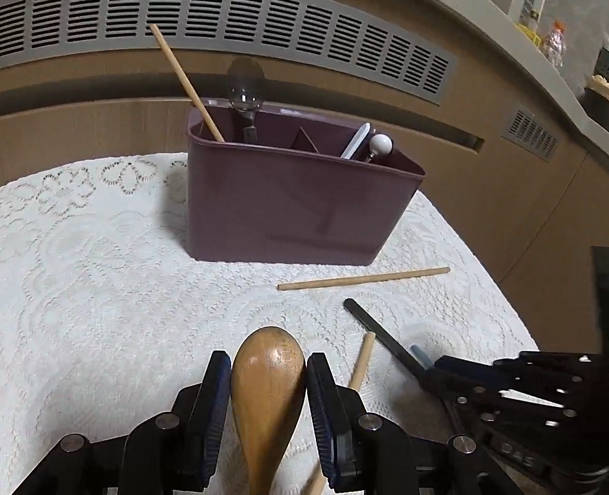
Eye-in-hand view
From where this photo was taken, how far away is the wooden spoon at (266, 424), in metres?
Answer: About 0.103 m.
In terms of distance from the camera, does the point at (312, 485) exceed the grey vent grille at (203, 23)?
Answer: No.
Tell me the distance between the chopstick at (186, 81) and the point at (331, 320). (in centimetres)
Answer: Approximately 21.3 cm.
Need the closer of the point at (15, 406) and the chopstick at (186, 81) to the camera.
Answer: The point at (15, 406) is the nearer one.
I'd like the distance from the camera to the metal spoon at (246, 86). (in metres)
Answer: Around 0.225 m.
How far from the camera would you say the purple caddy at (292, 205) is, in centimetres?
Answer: I'd estimate 22.5 cm.
